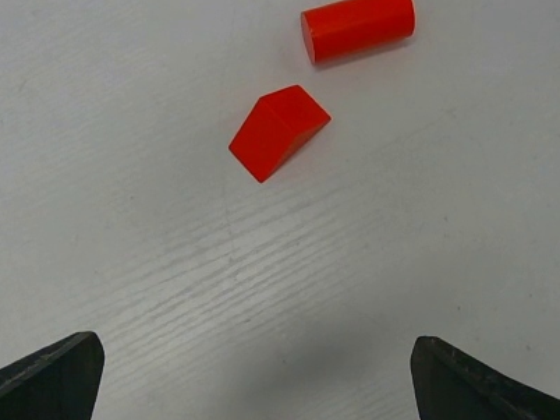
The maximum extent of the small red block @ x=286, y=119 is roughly two inches.
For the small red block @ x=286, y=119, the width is one inch.
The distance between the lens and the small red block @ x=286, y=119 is ten inches.
